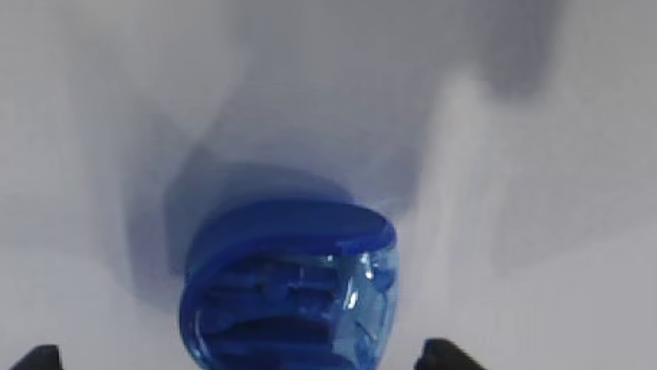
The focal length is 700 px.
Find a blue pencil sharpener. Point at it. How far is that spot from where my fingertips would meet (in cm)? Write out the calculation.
Where the fingertips would meet: at (234, 362), depth ≈ 12.1 cm
Blue pencil sharpener: at (291, 288), depth ≈ 12.6 cm
Forward = object depth - fingertip depth = 12.6 - 12.1 = 0.5 cm
Right of the fingertips ≈ 1.0 cm
Down from the fingertips ≈ -1.2 cm
Distance = √(forward² + right² + down²) = √(0.5² + 1.0² + (-1.2)²) = 1.6 cm
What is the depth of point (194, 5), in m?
0.120
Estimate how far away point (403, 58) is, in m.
0.124
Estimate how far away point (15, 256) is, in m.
0.141
